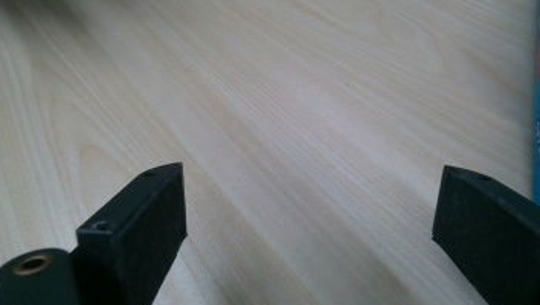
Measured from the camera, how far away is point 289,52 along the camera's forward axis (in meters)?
0.19

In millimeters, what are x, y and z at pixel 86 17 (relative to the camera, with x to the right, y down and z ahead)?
(-124, -91, 226)

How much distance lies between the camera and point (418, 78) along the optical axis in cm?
16.9

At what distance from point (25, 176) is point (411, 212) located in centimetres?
16.9

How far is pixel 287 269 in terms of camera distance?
0.390 feet

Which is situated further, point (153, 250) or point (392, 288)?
point (392, 288)

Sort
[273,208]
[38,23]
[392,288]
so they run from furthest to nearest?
[38,23] > [273,208] > [392,288]

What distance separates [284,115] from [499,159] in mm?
96

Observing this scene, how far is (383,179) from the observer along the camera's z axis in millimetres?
137

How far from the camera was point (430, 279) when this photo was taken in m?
0.11

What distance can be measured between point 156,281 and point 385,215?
8.8 cm

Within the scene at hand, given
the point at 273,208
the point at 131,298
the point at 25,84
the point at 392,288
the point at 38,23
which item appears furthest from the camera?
the point at 38,23

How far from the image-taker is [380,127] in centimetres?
15.3

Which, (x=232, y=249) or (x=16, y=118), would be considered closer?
(x=232, y=249)

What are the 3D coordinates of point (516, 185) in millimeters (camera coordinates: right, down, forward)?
(100, 13, 131)

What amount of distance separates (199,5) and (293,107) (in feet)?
0.38

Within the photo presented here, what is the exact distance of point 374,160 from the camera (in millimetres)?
143

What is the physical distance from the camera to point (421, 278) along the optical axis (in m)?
0.11

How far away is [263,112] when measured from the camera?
0.16m

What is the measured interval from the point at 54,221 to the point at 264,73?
12.0cm

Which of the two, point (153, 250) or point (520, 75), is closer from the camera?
point (153, 250)

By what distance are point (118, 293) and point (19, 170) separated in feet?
0.42

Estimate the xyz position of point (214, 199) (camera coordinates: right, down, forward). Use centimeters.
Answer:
(-2.3, 1.9, 13.8)
